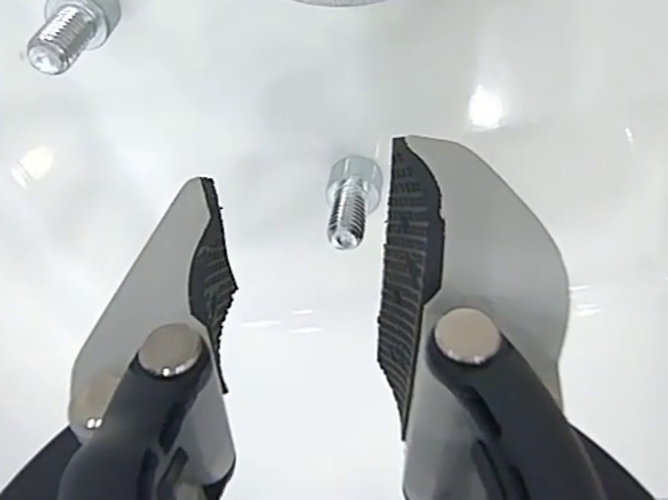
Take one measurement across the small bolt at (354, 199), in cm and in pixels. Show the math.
Physical size ≈ 2.2 cm
Edges: (354, 154), (354, 248)
Size in pixels = 248 − 154 = 94 px
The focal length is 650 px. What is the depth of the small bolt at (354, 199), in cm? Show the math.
Depth = focal length × physical size ÷ size in pixels = 650 × 2.2 ÷ 94 = 15.2 cm
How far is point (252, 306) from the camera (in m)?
0.187
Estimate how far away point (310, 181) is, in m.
0.153
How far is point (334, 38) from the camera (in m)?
0.127
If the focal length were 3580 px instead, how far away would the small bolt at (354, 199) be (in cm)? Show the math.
Depth = focal length × physical size ÷ size in pixels = 3580 × 2.2 ÷ 94 = 83.8 cm
